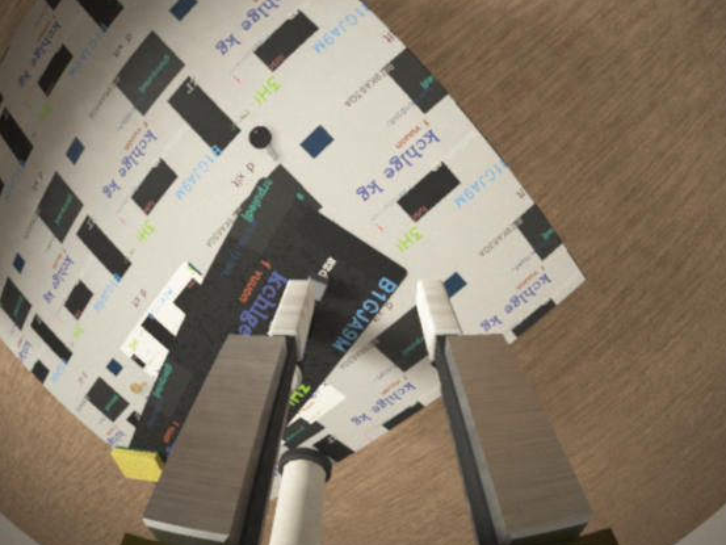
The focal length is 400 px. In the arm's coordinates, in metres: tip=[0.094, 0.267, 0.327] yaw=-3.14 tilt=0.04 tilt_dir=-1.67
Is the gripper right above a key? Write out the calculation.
Key: pixel (261, 141)
Spot straight below the gripper: (364, 179)
Gap right in the image: about -0.118 m
Gap up in the image: about 0.047 m
Image right, in the arm's axes = (cos(yaw), sin(yaw)) = (cos(-3.14), sin(-3.14)) = (-1.000, -0.002)
Image up, in the arm's axes = (-sin(yaw), cos(yaw)) = (0.002, -1.000)
Move = gap right * image right + gap up * image up = -0.118 * (-1.000, -0.002) + 0.047 * (0.002, -1.000) = (0.118, -0.047) m
New position = tip + move = (0.094, 0.267) + (0.118, -0.047) = (0.212, 0.220) m
Length of the move = sqrt(0.118^2 + (-0.047)^2) = 0.127 m
Lined up (within 0.02 m)? 0.127 >= 0.02, so no
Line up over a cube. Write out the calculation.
Cube: pixel (318, 285)
Spot straight below the gripper: (364, 179)
Gap right in the image: about -0.054 m
Gap up in the image: about -0.122 m
Image right, in the arm's axes = (cos(yaw), sin(yaw)) = (cos(-3.14), sin(-3.14)) = (-1.000, -0.002)
Image up, in the arm's axes = (-sin(yaw), cos(yaw)) = (0.002, -1.000)
Move = gap right * image right + gap up * image up = -0.054 * (-1.000, -0.002) + (-0.122) * (0.002, -1.000) = (0.054, 0.122) m
New position = tip + move = (0.094, 0.267) + (0.054, 0.122) = (0.148, 0.389) m
Length of the move = sqrt(0.054^2 + 0.122^2) = 0.133 m
Lined up already (within 0.02 m)? 0.133 >= 0.02, so no
